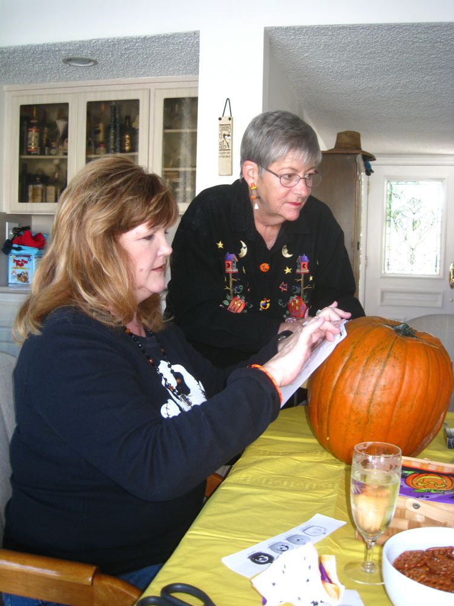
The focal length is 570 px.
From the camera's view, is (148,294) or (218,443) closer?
(218,443)

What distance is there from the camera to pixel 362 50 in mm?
2893

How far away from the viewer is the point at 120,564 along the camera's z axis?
0.95 m

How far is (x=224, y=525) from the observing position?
845 mm

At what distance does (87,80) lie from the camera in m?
3.58

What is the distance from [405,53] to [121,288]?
2538mm

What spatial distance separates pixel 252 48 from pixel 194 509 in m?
2.25

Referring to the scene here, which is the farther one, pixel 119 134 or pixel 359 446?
pixel 119 134

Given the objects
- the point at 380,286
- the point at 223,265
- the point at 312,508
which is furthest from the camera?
the point at 380,286

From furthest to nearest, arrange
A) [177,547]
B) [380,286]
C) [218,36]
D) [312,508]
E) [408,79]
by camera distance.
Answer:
[380,286]
[408,79]
[218,36]
[312,508]
[177,547]

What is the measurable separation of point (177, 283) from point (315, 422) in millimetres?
646

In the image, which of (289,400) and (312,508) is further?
(289,400)

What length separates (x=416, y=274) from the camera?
5.85m

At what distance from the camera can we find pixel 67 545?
932mm

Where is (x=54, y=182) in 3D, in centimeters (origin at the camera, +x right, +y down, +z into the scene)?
(-114, -80, 375)

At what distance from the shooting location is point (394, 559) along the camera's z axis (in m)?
0.64

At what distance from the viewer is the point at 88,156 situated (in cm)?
367

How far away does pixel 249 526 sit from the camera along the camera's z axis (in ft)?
2.78

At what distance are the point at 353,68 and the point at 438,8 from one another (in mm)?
713

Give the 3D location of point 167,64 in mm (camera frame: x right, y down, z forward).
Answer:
(-337, -1348, 3215)

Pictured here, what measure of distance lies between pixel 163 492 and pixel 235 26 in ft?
8.00

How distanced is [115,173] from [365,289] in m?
5.26

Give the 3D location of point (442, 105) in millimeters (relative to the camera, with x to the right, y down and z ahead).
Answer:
(1494, -1365, 3936)
